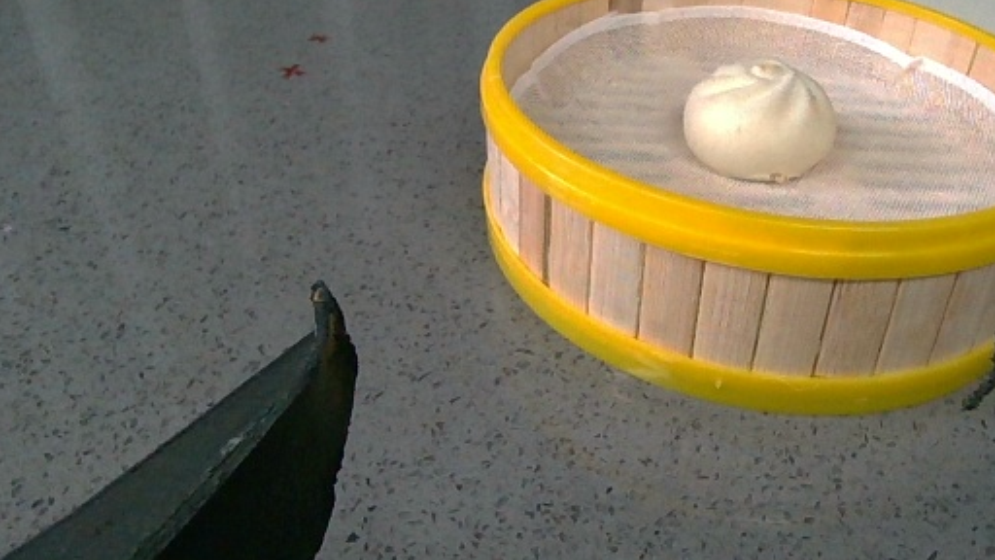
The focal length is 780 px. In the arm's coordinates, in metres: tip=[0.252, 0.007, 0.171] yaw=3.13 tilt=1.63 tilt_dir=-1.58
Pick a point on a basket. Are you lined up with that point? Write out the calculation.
Basket: at (788, 292)
Spot straight below the gripper: below the image
Gap right in the image ≈ 0.043 m
Gap up in the image ≈ 0.095 m
Image right, in the arm's axes = (cos(yaw), sin(yaw)) = (cos(3.13), sin(3.13)) = (-1.000, 0.012)
Image up, in the arm's axes = (-sin(yaw), cos(yaw)) = (-0.012, -1.000)
Move = gap right × image right + gap up × image up = 0.043 × (-1.000, 0.012) + 0.095 × (-0.012, -1.000) = (-0.044, -0.094) m
New position = tip + move = (0.252, 0.007) + (-0.044, -0.094) = (0.208, -0.087) m
Distance to move = √((-0.044)² + (-0.094)²) = 0.104 m
Lined up (within 0.02 m)? 0.104 ≥ 0.02, so no
